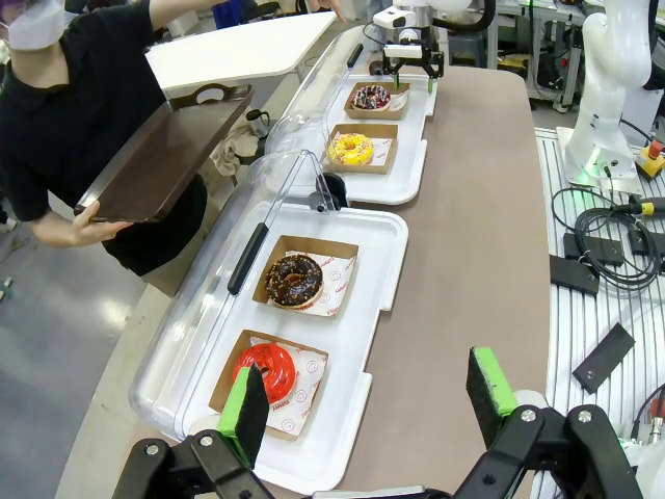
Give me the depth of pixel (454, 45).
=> I'd say 2.172 meters.
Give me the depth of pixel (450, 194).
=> I'd say 0.666 meters.
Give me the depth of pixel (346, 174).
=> I'd say 0.721 meters.
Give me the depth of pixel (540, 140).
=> I'd say 0.912 meters.
